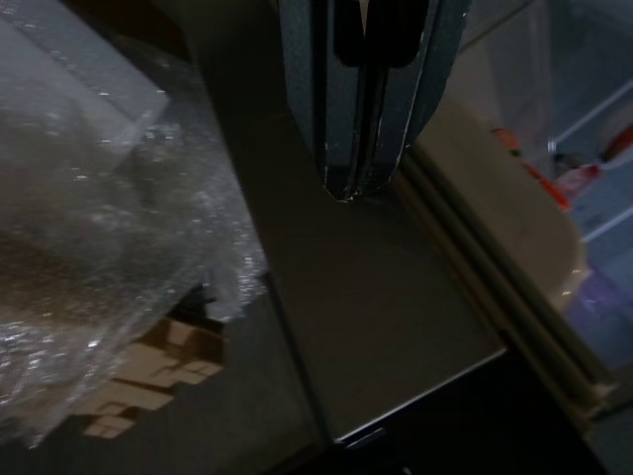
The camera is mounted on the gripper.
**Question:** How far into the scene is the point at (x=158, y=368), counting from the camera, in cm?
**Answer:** 53.3 centimetres

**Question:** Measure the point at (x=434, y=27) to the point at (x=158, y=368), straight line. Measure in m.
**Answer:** 0.564 metres

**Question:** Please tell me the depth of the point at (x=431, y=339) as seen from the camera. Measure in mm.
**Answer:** 110 millimetres

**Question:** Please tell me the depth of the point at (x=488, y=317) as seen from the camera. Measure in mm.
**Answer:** 112 millimetres

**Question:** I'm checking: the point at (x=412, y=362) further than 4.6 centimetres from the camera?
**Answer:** Yes

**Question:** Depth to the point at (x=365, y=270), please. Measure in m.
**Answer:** 0.119 metres

